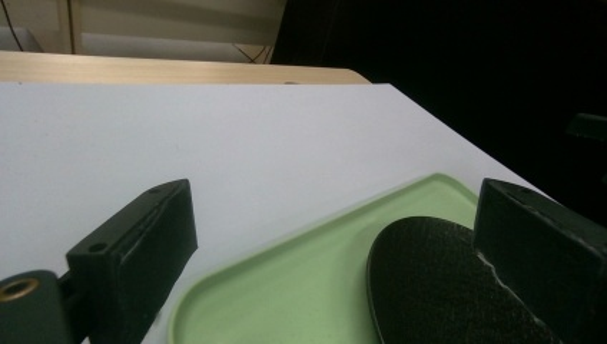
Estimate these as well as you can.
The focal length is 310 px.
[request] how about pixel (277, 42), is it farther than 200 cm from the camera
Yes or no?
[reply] No
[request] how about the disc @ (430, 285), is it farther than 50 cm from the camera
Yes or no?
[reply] No
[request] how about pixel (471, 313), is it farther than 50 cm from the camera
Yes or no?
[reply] No
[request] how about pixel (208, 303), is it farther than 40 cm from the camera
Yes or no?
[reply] No
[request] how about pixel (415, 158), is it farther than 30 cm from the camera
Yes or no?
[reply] Yes
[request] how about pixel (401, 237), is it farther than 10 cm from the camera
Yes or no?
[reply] Yes
